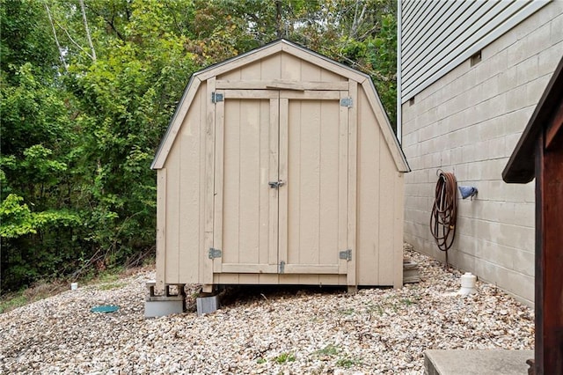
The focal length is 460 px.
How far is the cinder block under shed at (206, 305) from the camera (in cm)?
442.6
